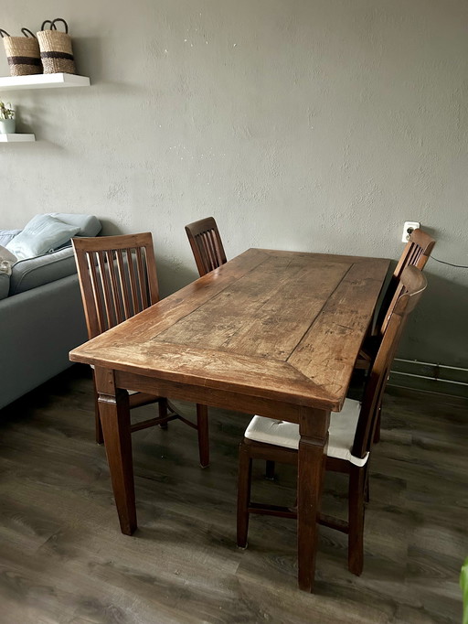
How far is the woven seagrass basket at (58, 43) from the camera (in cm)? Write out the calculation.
Edge pixels: (57, 18), (67, 74)
True size ≈ 34.5 cm
Size in the image = √((67 - 57)² + (74 - 18)²) = 57 px
Focal length ≈ 460 px
Distance = focal length × true size / size in the image = 460 × 34.5 / 57 = 278.4 cm
